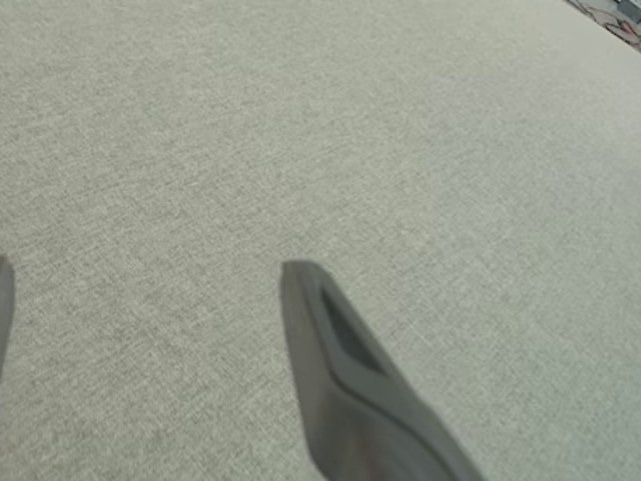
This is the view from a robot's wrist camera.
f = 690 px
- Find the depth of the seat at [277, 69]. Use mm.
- Depth: 368 millimetres.
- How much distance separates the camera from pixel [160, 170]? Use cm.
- The camera is 26.1 centimetres from pixel [160, 170].
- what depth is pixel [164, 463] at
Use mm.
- Roughly 181 millimetres.
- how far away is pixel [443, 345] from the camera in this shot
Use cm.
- It's about 28.0 centimetres away.
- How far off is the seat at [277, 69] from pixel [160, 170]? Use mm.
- Straight line: 130 millimetres.
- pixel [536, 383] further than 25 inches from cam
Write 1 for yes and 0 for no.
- 0
